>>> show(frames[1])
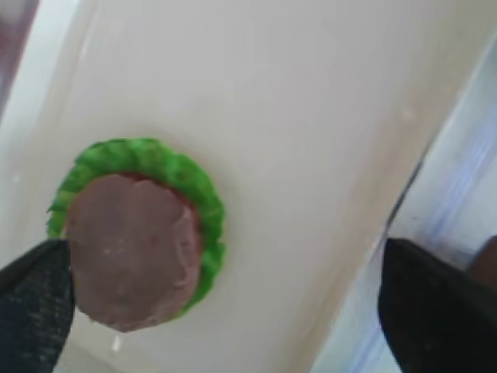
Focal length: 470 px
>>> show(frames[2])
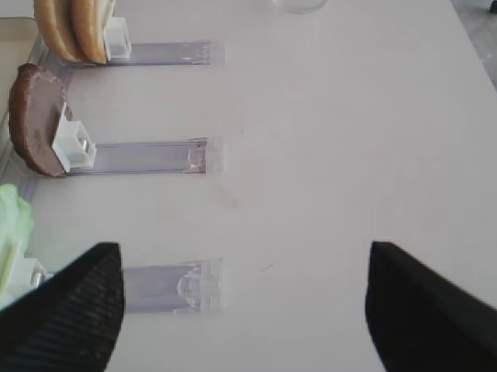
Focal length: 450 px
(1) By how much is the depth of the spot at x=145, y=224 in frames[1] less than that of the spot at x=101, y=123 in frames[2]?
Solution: 0.175 m
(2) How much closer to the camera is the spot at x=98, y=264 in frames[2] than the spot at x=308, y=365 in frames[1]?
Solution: 0.191 m
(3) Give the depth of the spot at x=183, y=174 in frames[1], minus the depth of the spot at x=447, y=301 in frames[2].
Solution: 0.190 m
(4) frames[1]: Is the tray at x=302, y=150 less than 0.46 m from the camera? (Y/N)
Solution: Y
